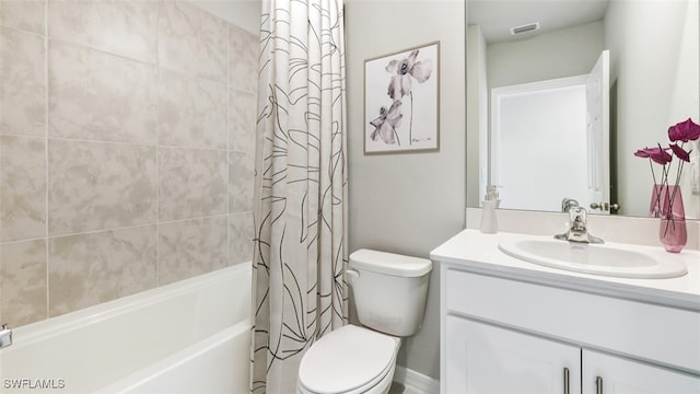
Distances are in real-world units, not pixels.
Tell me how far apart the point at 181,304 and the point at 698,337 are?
208 cm

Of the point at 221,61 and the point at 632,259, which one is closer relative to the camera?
the point at 632,259

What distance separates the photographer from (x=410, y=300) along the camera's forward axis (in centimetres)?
138

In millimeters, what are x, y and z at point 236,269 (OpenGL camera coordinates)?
(-803, -516, -2061)

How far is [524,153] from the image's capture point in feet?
4.39

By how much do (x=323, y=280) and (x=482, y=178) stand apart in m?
0.94

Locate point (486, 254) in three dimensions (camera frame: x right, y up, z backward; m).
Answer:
(0.47, -0.20, -1.00)

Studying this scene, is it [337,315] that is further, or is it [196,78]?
[196,78]

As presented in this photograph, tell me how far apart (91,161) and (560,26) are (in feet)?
7.38

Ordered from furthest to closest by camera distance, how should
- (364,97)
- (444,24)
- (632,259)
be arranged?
1. (364,97)
2. (444,24)
3. (632,259)

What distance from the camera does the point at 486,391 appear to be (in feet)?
3.08

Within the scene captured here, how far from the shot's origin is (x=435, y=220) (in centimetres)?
150

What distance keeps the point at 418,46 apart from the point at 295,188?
0.97 metres

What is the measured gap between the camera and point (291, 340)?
4.37ft

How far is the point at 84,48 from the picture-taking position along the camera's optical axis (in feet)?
4.51

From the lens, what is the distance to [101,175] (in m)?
1.46

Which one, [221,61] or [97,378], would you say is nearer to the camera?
[97,378]

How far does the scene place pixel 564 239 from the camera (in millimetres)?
1152

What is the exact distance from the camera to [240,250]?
212 cm

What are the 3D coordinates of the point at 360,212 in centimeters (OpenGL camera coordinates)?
(6, -9, -174)

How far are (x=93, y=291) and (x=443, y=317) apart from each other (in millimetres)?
1659

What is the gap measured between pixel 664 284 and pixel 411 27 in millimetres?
1442

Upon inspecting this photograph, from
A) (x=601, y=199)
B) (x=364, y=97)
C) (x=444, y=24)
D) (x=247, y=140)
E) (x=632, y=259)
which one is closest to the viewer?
(x=632, y=259)
